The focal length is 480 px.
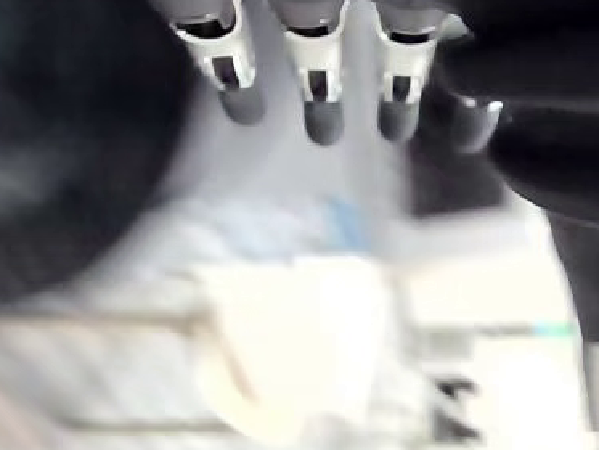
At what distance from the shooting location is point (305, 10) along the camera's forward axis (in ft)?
0.409

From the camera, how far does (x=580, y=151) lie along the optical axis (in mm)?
69

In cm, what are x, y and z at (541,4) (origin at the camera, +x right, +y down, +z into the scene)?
(3.0, -2.8, 5.7)

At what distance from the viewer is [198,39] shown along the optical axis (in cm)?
14.9

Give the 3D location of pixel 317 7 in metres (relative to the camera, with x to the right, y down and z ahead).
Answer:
(0.004, -0.055, 0.122)

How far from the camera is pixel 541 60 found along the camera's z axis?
6.0cm

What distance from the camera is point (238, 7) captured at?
0.142 m

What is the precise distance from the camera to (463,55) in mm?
75

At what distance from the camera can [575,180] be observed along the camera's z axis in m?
0.071

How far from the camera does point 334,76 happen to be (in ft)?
0.540

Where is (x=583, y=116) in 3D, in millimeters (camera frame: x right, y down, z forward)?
(41, -16, 65)

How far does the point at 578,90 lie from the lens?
0.188 ft
